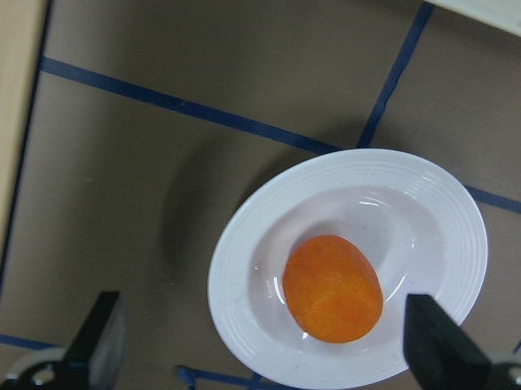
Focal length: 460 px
Input: Would the round plate near (410, 216) appear on the left or right if this photo were shown unmirrored?
Output: right
Input: To approach the round plate near (410, 216), should a gripper at the image's centre head left or right in the picture?
Output: right
